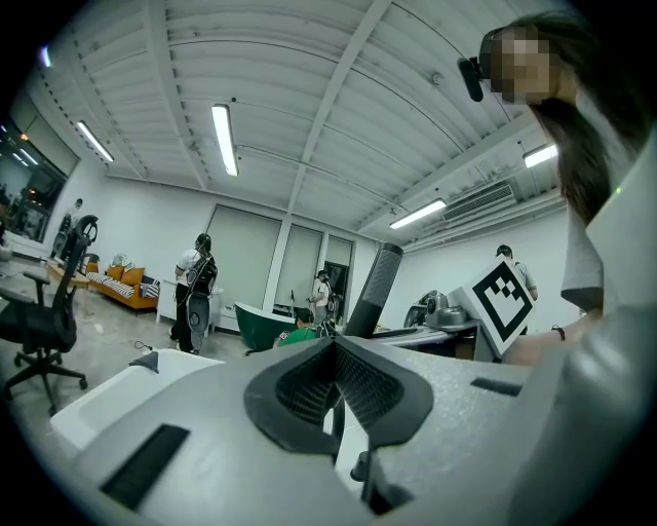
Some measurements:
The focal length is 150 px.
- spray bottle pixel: No spray bottle in this image
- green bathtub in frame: Yes
